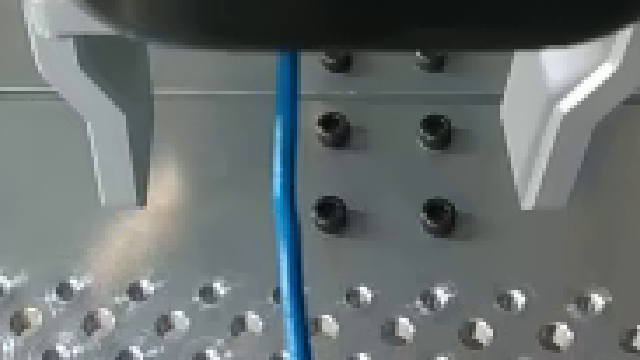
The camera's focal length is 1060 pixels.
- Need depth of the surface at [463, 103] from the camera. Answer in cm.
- Roughly 32.6 cm
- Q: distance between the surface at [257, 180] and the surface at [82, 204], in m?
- Roughly 0.052 m
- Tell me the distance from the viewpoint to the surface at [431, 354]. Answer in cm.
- Roughly 27.9 cm
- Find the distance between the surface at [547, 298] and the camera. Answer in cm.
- Roughly 28.7 cm
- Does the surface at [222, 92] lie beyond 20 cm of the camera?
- Yes
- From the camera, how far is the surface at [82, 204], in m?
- Roughly 0.308 m
